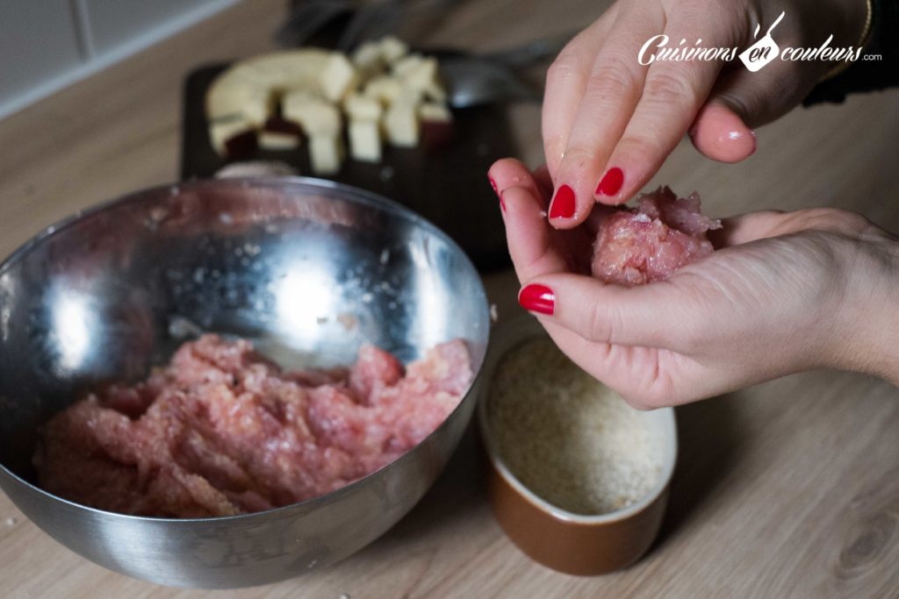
Quick one: depth of the brown ceramic bowl near (555, 522)? Give it in centimeters. Round it. Format: JSON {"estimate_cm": 62}
Roughly how much farther back than pixel (294, 414) is pixel (98, 116)? Give it in centimeters. Round it. Format: JSON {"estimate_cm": 23}
How distant is the dark cutting board near (399, 170) from the brown ceramic bowl near (555, 522)? Give it in centimeters. Round it. Format: JSON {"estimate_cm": 30}
